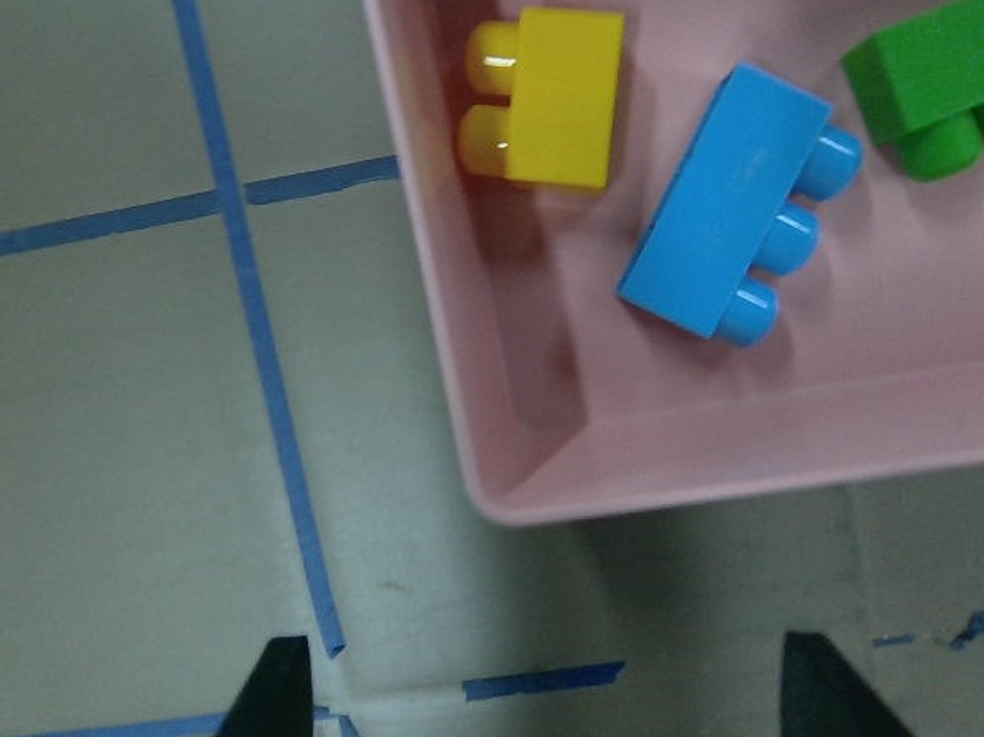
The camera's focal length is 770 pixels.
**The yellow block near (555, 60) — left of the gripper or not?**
nope

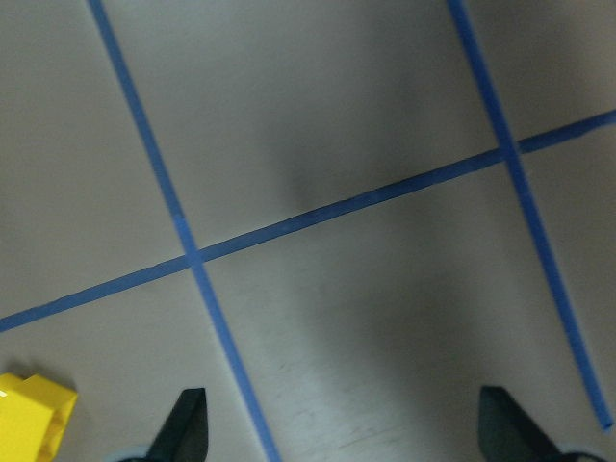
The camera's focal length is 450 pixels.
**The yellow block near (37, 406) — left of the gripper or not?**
yep

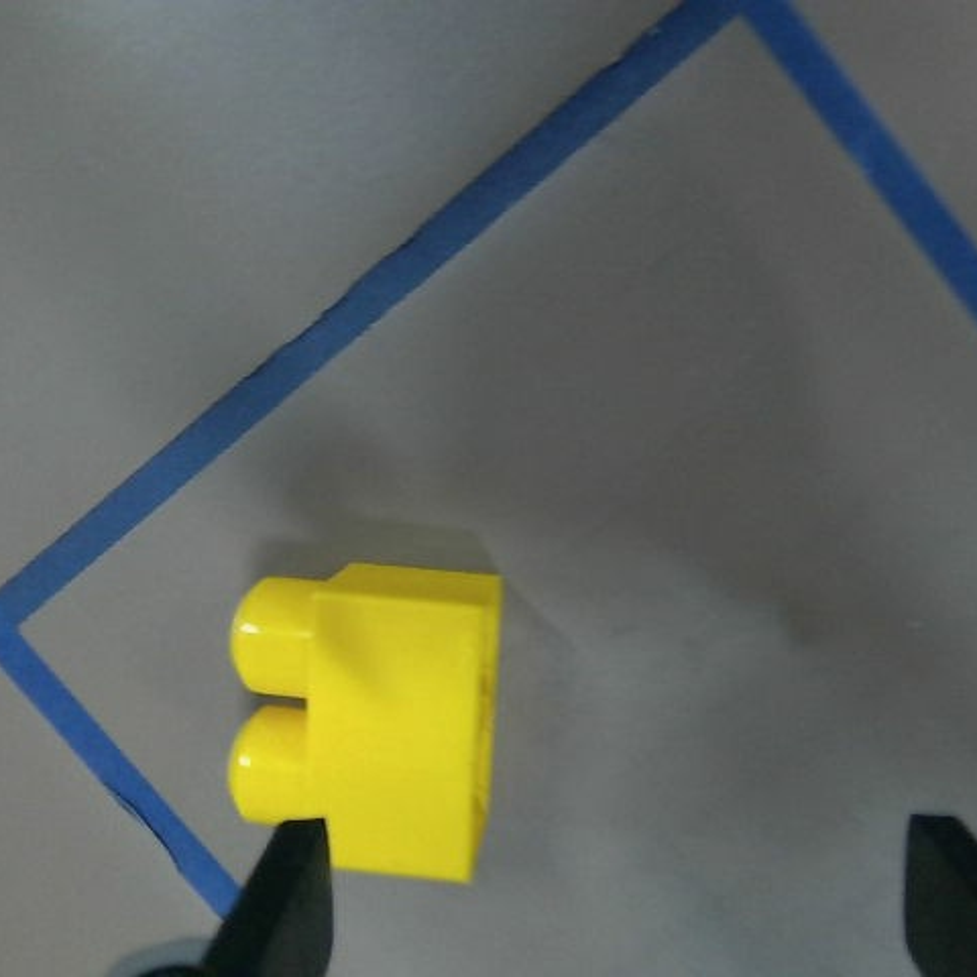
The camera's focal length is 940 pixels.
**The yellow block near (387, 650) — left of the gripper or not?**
yep

